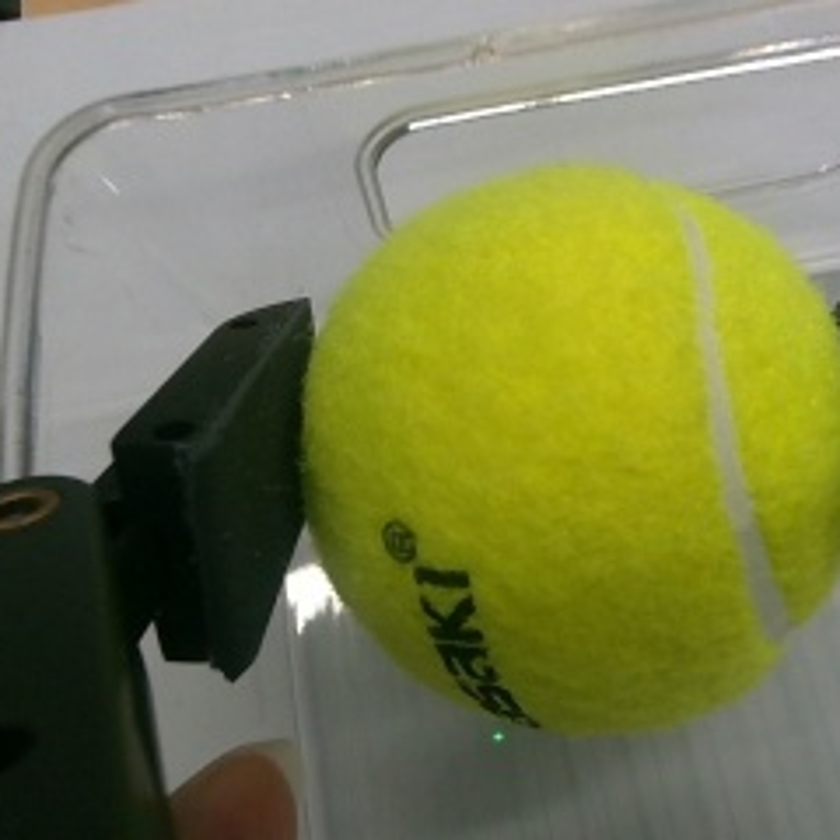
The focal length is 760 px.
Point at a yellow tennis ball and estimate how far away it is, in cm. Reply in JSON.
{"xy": [582, 449], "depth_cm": 7.3}
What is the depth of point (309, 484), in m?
0.093
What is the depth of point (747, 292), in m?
0.079
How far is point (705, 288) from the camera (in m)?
0.077
